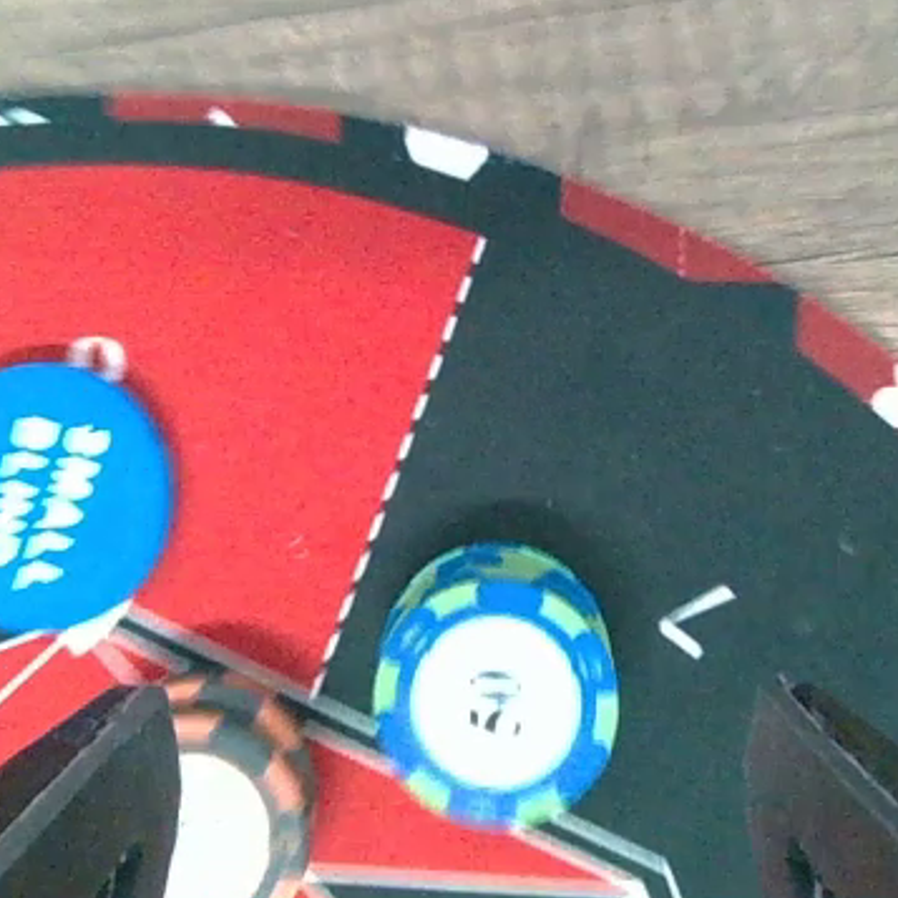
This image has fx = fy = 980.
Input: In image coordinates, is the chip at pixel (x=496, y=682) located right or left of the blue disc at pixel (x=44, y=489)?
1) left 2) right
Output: 2
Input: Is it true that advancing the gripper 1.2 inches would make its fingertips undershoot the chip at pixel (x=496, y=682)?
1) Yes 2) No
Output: 1
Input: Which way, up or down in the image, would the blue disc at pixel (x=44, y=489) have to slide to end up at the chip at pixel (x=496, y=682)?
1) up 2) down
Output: 2
